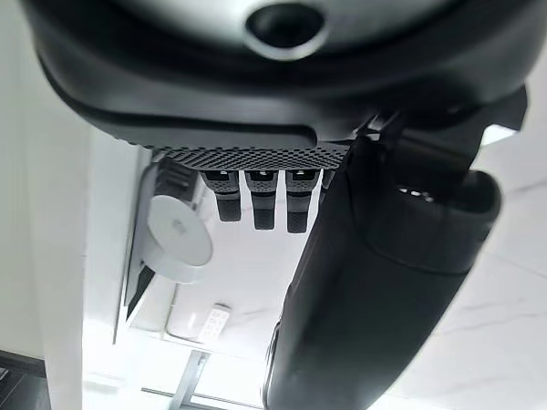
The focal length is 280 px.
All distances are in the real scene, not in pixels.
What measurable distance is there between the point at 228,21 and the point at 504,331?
4.006 ft

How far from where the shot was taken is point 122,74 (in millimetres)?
52

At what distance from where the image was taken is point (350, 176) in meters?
0.062

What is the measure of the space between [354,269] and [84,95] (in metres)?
0.066

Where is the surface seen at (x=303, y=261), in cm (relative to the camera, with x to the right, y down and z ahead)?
(0.8, 1.6, 7.8)

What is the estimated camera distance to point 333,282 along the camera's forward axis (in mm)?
65

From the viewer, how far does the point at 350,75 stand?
0.048 m

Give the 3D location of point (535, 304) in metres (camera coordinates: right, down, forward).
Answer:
(0.815, 0.310, 0.807)

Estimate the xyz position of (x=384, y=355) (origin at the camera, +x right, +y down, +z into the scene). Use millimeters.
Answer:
(27, 37, 66)

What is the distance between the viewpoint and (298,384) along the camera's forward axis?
7.8cm

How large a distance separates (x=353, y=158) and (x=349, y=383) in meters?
0.059

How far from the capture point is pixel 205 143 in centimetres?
6.7

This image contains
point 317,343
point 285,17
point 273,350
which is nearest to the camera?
point 285,17

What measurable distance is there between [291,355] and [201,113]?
6.7 cm

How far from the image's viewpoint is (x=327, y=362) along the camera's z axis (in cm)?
7.1

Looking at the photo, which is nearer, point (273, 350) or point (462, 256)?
point (462, 256)

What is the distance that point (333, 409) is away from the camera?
7.9cm

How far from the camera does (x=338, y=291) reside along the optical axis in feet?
0.212

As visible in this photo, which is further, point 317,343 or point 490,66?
point 317,343

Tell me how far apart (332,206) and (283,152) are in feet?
0.107

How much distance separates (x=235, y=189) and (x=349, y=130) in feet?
0.372

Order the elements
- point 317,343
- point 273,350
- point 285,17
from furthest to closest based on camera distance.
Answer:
1. point 273,350
2. point 317,343
3. point 285,17
